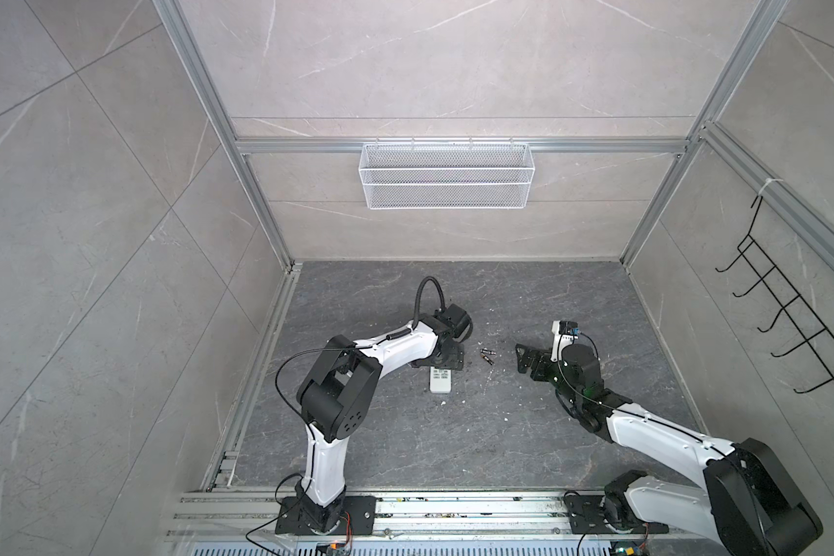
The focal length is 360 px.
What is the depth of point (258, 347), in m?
1.076
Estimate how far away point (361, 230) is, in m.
1.155
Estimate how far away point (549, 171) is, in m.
1.010
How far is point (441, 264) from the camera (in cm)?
122.3
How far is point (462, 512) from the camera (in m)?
0.764
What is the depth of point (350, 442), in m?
0.851
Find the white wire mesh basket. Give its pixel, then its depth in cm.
(416, 182), 89.6 cm
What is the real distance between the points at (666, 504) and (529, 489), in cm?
29.9
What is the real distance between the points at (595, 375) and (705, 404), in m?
0.491
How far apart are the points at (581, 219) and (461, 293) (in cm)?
45.0
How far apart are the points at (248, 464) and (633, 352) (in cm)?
103.4
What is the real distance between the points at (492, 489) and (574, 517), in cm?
17.4
